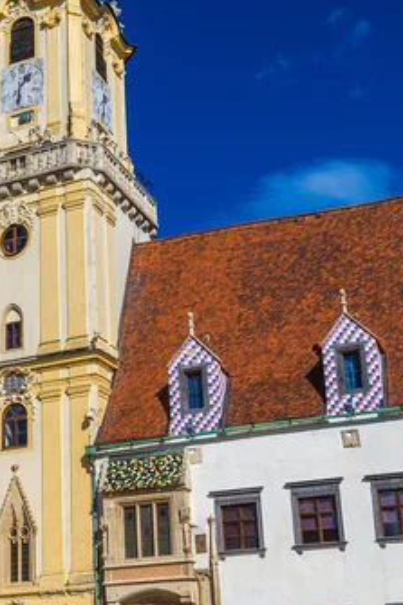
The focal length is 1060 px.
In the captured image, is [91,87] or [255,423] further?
[91,87]

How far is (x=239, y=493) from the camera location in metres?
30.2

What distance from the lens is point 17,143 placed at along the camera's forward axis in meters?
38.0

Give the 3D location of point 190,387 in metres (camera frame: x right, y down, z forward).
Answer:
(-0.33, 2.56, 32.10)

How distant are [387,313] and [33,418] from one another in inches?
453

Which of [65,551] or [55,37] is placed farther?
[55,37]

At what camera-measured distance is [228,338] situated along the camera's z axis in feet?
111

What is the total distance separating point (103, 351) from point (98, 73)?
1223 centimetres

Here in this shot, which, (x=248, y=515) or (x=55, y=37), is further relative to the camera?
(x=55, y=37)

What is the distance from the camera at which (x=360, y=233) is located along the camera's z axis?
117ft

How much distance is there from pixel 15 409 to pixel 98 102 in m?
12.6

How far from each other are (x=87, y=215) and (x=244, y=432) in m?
9.50

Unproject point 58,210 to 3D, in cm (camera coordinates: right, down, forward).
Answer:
(-483, -312, 3574)

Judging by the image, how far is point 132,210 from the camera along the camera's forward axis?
128ft

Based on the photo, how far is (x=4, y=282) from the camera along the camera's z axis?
3586 centimetres

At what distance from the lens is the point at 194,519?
3037 centimetres

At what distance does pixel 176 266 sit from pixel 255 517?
1087 centimetres

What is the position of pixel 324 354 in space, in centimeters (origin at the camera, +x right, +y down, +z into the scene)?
(355, 152, 3095)

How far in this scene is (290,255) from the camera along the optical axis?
36037 mm

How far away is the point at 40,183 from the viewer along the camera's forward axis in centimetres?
3636

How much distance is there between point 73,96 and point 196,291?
27.4ft
